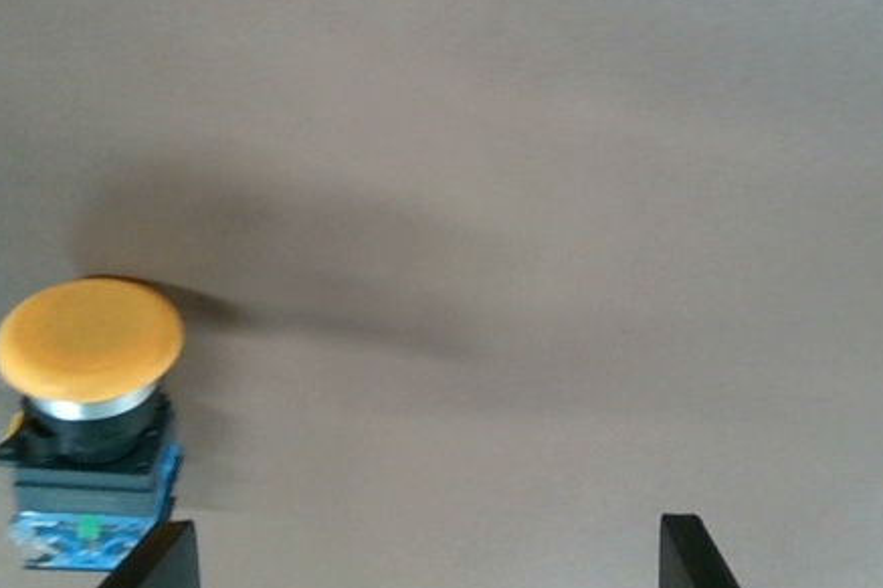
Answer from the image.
Seen from my wrist camera, is the yellow-capped button seen at (87, 340) above or below my line, and how far? I need it in inches. Answer in JSON. Positive means up.
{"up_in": 1.5}
Which side would I find the yellow-capped button seen at (87, 340) on relative to my fingers, left or right? Answer in JSON.
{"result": "left"}
How much further along its pointing direction must the tool tip go to reach the level of the yellow-capped button seen at (87, 340)? I need it in inches. Answer in JSON.
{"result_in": 0.7}
